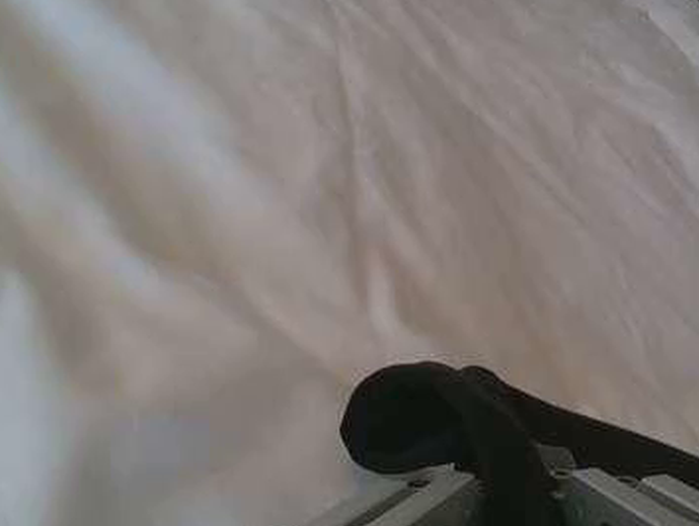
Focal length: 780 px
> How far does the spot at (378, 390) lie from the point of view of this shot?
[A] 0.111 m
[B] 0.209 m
B
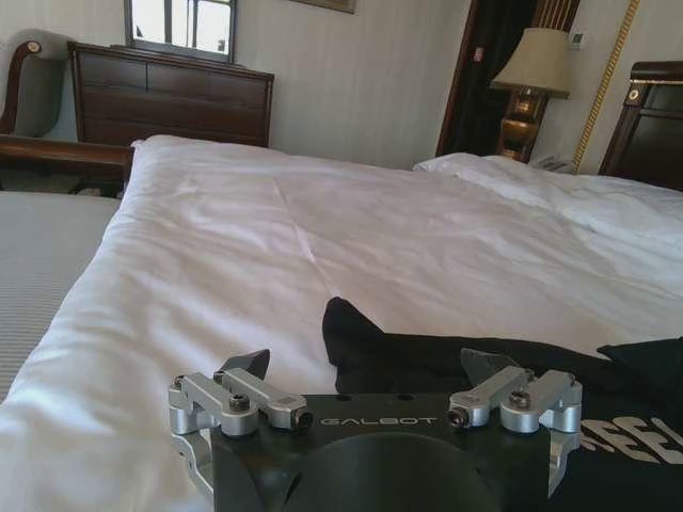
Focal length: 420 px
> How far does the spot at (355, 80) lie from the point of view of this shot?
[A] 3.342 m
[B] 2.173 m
A
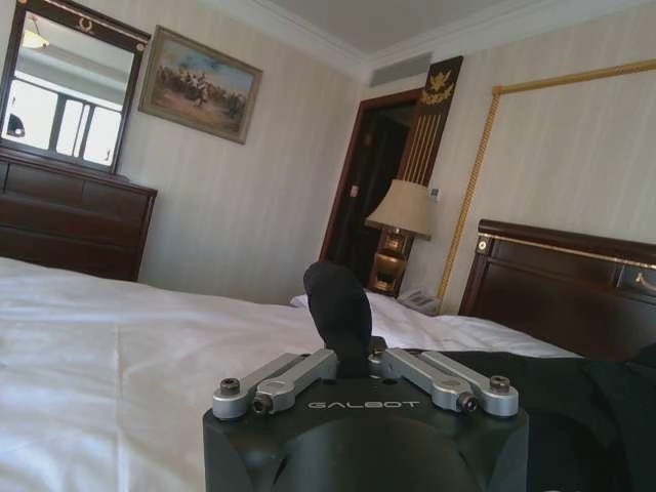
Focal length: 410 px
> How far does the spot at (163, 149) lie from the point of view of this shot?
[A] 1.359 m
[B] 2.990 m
B
